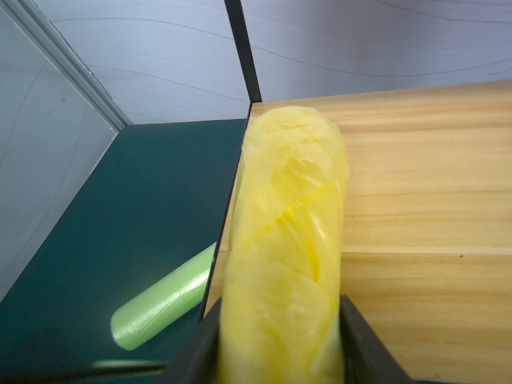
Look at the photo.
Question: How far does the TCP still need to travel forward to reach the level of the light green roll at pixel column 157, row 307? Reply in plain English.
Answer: The along-axis distance from the fingertips to the light green roll at pixel column 157, row 307 works out to 11.1 centimetres.

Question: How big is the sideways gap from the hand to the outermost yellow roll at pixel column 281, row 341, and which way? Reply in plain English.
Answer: For the fingers to line up with the outermost yellow roll at pixel column 281, row 341, the hand should shift 0.4 centimetres left.

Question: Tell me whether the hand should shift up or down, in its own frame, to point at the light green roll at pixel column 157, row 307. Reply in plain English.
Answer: In the gripper frame, the vertical direction toward the light green roll at pixel column 157, row 307 is down.

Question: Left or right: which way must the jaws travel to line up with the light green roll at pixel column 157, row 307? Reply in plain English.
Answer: From the hand's current position, the light green roll at pixel column 157, row 307 is to the left.

